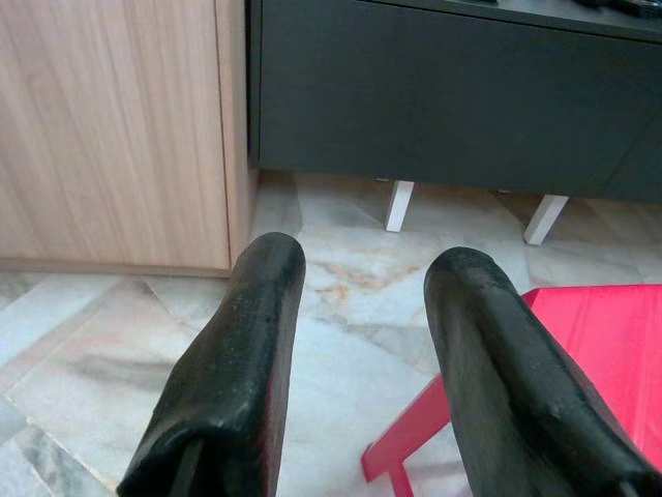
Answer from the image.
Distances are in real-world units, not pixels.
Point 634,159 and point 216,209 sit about 0.872 meters from each other.
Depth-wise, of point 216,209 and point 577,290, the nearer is point 577,290.
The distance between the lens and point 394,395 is 0.769 meters.
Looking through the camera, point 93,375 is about 0.709 meters away.
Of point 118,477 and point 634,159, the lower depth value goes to point 118,477.
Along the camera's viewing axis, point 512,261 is 1.091 meters out.
